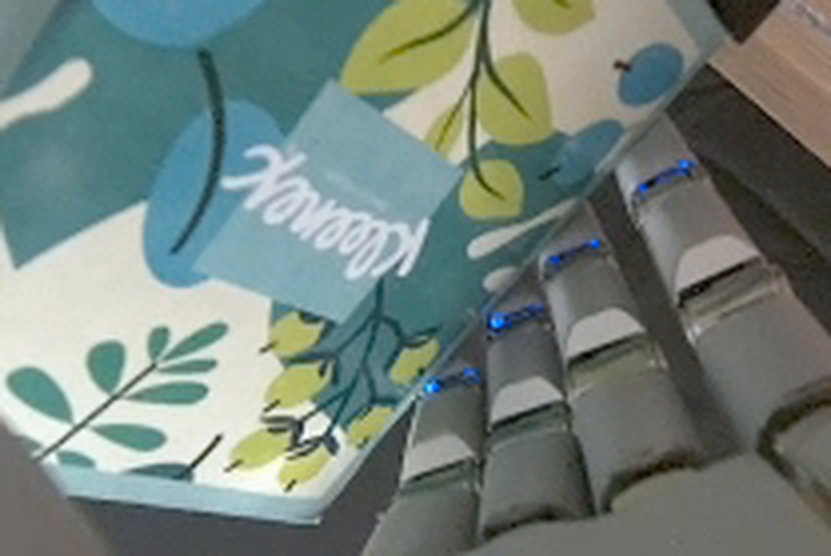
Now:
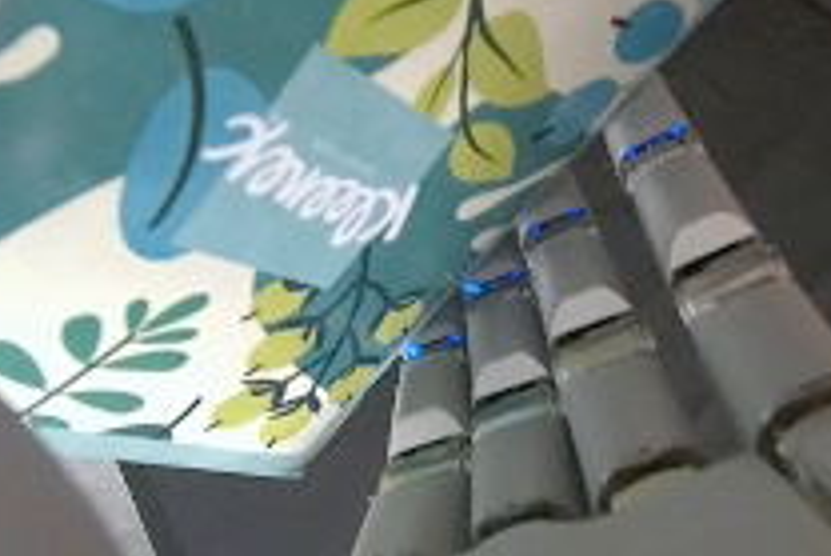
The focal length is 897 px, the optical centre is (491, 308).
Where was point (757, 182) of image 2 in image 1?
hidden
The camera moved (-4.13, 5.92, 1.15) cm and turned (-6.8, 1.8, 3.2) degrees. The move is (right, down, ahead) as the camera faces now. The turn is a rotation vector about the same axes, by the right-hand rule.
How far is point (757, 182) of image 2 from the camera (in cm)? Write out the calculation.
Match in image 1: hidden, so can't triangulate
Estimated depth ≈ 66.5 cm
